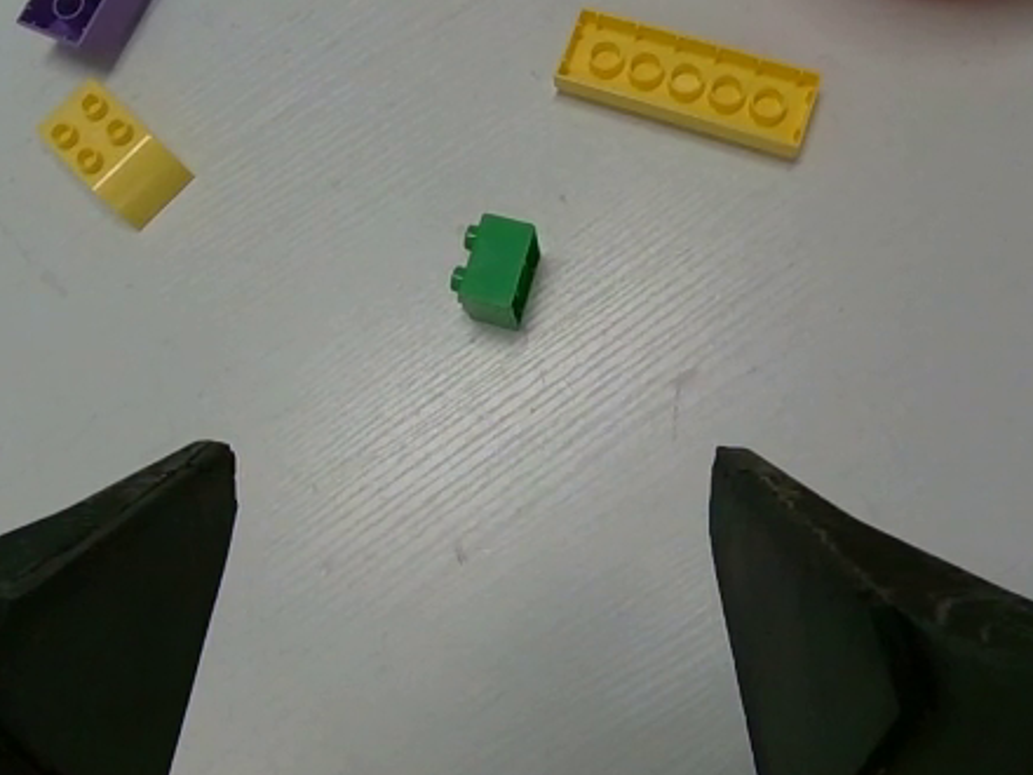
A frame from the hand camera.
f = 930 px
> Which way would a fan aimed from the yellow lego at (x=120, y=156) at the small green lego at (x=503, y=271) push the air, right or left as seen by the camera?
right
> Cropping away the half of the image with the part of the yellow plate at (x=689, y=83), which half would be kept, right or left?
left
> From the camera's view, which side of the yellow lego at (x=120, y=156) should you push, right or left, to slide it away from the small green lego at (x=503, y=271)?
right
